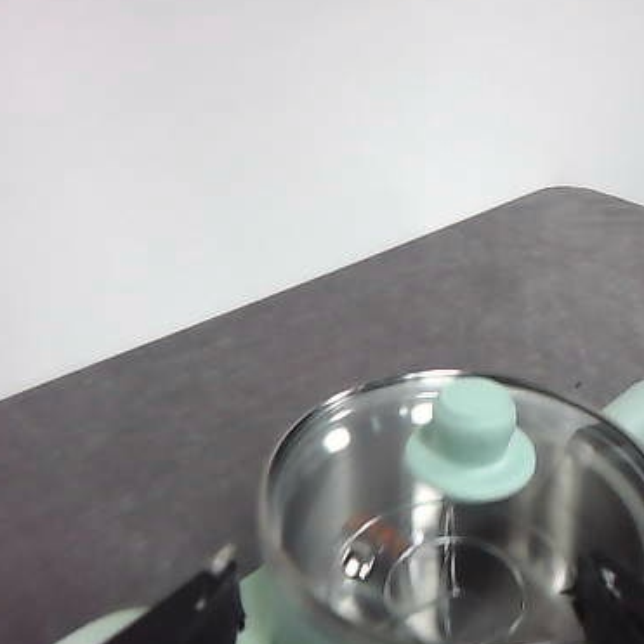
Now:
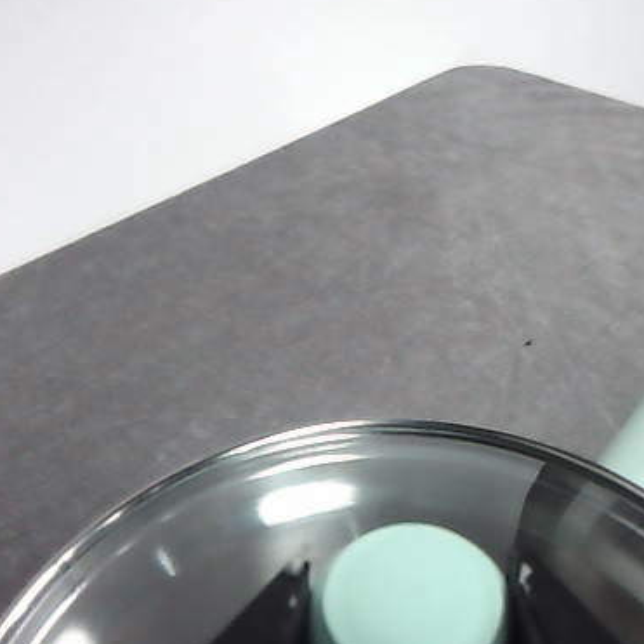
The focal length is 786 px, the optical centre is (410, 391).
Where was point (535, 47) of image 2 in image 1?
[615, 173]
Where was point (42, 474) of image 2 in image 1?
[241, 440]
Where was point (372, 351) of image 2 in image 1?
hidden
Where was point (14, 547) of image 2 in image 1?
[225, 479]
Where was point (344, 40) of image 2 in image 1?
[459, 166]
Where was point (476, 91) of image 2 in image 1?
[560, 205]
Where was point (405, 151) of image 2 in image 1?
[499, 248]
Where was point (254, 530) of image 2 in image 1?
[397, 416]
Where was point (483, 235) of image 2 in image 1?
[553, 310]
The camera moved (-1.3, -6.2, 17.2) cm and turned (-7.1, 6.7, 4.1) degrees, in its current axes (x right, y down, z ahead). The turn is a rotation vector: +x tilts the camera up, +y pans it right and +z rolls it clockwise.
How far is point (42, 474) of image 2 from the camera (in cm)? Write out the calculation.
Same point in image 1: (241, 440)
Lens distortion: small
With the camera's turn undone = (241, 440) rotated by (7.1, -6.7, -4.1) degrees = (143, 358)
Disparity in y = 358 - 474 = -116 px
Pixels from centre = 358 - 391 = -33 px
Depth = (focal length * move down - pixels from centre * move ahead) / disparity = (786 * (-6.2) - (-33) * 17.2) / (-116) = (-4873.2 - (-567.6)) / (-116) = -4305.6 / (-116) = 37.1 cm
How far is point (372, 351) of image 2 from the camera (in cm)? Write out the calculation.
Same point in image 1: hidden, so can't triangulate
Depth by eye ~ 44.6 cm
